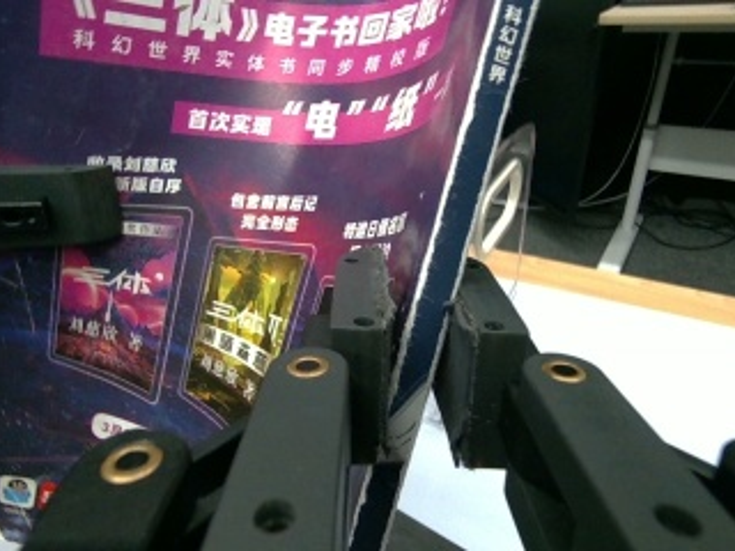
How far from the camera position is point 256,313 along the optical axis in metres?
0.157

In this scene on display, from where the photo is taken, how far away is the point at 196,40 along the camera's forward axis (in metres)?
0.128

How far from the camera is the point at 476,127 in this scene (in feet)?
0.258

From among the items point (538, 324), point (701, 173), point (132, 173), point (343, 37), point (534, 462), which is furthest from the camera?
point (701, 173)

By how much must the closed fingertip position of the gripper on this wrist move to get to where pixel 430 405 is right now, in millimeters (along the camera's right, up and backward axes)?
(31, -75, -201)

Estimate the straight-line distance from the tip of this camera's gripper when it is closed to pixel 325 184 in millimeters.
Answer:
46

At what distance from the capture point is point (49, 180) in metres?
0.144

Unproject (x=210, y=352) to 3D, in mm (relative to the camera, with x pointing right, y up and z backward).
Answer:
(-52, -25, -165)

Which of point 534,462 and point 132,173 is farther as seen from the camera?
point 132,173

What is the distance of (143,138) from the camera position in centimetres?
14.5

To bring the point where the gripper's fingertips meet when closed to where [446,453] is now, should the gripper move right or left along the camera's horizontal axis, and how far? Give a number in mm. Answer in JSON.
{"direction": "right", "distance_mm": 36}

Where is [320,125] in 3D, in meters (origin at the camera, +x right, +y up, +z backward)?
(-0.013, 0.041, -0.136)

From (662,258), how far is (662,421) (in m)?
1.608

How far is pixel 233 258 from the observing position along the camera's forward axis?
152 millimetres

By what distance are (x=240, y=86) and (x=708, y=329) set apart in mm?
365

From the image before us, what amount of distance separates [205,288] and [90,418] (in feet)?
0.209

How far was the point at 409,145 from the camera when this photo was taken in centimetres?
11.8

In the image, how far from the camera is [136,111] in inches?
5.56

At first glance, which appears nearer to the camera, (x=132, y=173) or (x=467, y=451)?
(x=467, y=451)

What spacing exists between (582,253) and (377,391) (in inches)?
69.06

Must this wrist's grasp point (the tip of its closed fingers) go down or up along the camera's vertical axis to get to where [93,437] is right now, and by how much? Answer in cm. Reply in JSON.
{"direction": "down", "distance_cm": 5.0}

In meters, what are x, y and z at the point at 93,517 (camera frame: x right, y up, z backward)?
(-0.026, -0.023, -0.047)

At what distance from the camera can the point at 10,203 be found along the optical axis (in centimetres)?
14.4

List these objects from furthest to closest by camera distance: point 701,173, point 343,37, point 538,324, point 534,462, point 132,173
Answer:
point 701,173 > point 538,324 > point 132,173 > point 343,37 > point 534,462

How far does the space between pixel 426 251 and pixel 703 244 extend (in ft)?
6.587

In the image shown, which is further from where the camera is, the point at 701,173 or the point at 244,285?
the point at 701,173

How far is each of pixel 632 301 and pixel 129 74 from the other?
388mm
